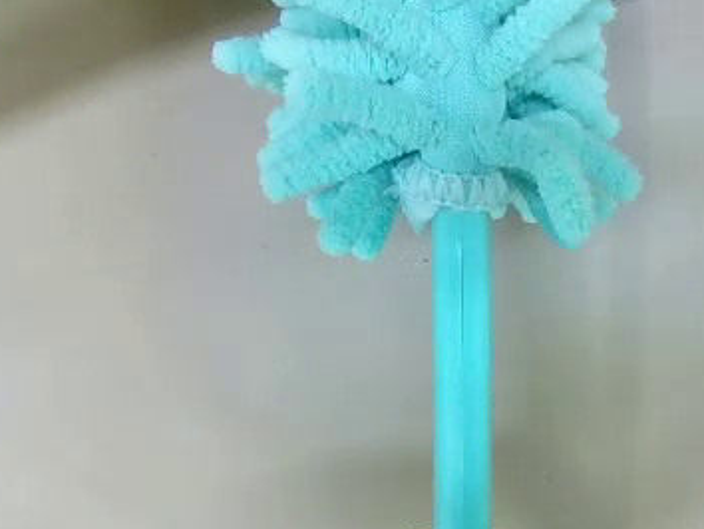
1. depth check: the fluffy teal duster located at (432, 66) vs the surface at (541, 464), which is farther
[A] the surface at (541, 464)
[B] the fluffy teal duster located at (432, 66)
A
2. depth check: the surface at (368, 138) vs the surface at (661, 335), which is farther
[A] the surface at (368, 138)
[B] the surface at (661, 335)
B
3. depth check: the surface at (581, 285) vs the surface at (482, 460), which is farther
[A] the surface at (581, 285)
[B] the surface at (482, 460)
A
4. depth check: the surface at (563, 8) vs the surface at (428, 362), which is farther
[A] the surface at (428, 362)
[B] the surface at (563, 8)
A
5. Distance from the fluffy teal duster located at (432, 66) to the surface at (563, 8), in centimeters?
2.4 cm
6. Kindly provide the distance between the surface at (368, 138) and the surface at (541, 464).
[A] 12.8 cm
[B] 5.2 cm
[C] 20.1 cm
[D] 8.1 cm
A
